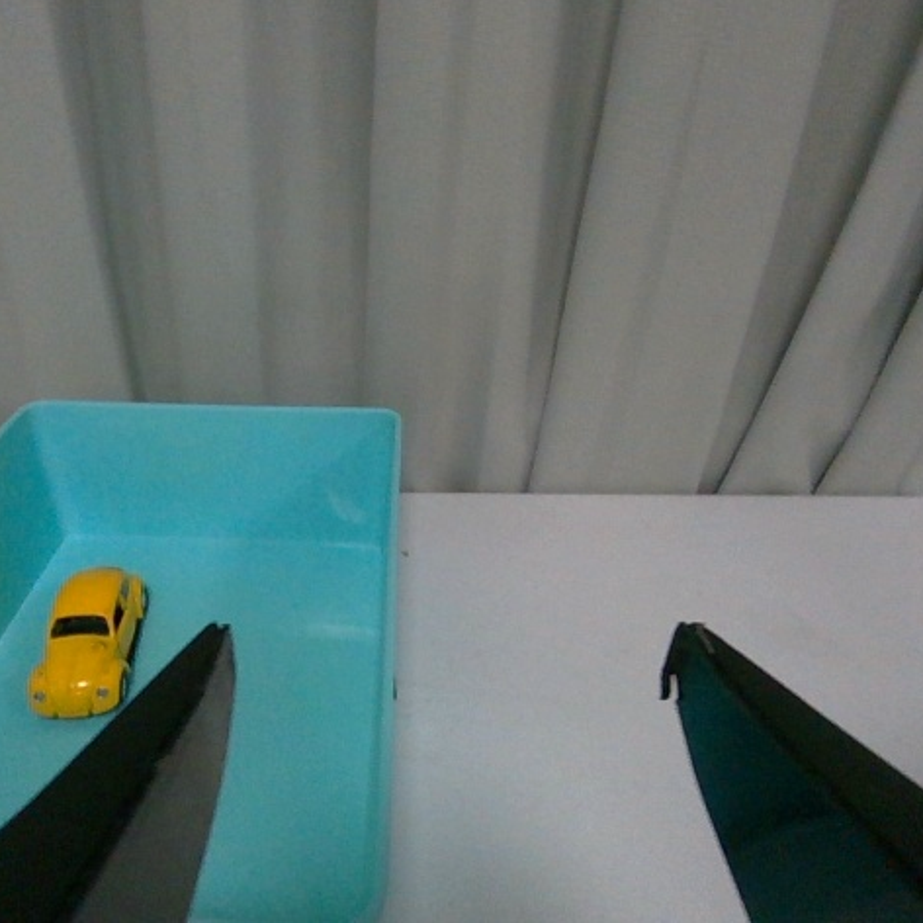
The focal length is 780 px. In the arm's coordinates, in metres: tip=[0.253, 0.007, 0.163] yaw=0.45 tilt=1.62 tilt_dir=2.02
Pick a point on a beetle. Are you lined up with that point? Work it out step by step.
Beetle: at (90, 644)
Going straight down, the gripper lands: below the image
Gap right in the image: about -0.148 m
Gap up in the image: about 0.235 m
Image right, in the arm's axes = (cos(yaw), sin(yaw)) = (cos(0.45), sin(0.45)) = (0.900, 0.435)
Image up, in the arm's axes = (-sin(yaw), cos(yaw)) = (-0.435, 0.900)
Move = gap right * image right + gap up * image up = -0.148 * (0.900, 0.435) + 0.235 * (-0.435, 0.900) = (-0.235, 0.147) m
Target = tip + move = (0.253, 0.007) + (-0.235, 0.147) = (0.018, 0.154) m
Length of the move = sqrt((-0.235)^2 + 0.147^2) = 0.277 m
Lined up (within 0.02 m)? 0.277 >= 0.02, so no
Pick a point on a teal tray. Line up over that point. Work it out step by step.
Teal tray: at (333, 448)
Going straight down, the gripper lands: below the image
Gap right in the image: about -0.028 m
Gap up in the image: about 0.363 m
Image right, in the arm's axes = (cos(yaw), sin(yaw)) = (cos(0.45), sin(0.45)) = (0.900, 0.435)
Image up, in the arm's axes = (-sin(yaw), cos(yaw)) = (-0.435, 0.900)
Move = gap right * image right + gap up * image up = -0.028 * (0.900, 0.435) + 0.363 * (-0.435, 0.900) = (-0.183, 0.315) m
Target = tip + move = (0.253, 0.007) + (-0.183, 0.315) = (0.070, 0.322) m
Length of the move = sqrt((-0.183)^2 + 0.315^2) = 0.364 m
Lined up to begin with (within 0.02 m)? 0.364 >= 0.02, so no
